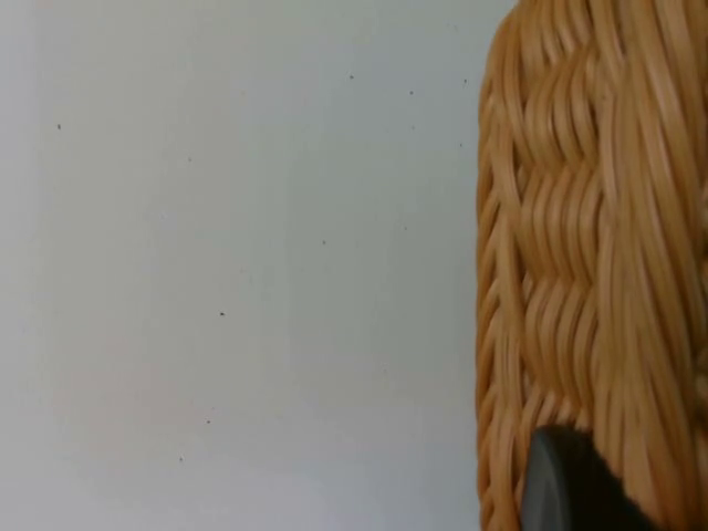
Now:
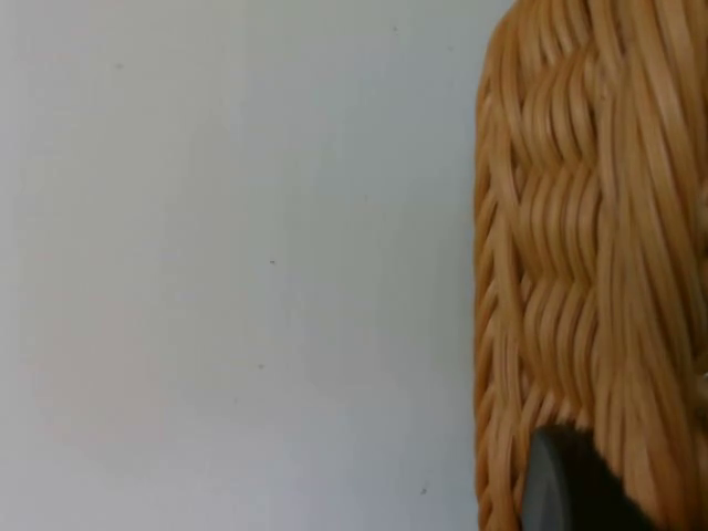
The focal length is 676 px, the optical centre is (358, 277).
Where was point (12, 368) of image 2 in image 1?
out of view
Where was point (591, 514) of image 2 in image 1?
on the gripper
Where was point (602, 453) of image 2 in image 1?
on the gripper
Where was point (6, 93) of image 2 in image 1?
out of view
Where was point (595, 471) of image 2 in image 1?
on the gripper
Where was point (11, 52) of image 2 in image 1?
out of view
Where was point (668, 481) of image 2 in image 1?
on the gripper
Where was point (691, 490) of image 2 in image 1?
on the gripper
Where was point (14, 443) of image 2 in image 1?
out of view
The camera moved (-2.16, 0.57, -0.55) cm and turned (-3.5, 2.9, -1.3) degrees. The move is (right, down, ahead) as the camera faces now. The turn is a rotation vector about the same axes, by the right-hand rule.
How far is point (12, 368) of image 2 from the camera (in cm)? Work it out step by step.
Same point in image 1: out of view, so can't triangulate
Estimated depth: about 17.9 cm
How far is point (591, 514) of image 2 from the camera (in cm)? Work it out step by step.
Same point in image 1: it moves with the camera, so can't triangulate
Estimated depth: about 8.8 cm
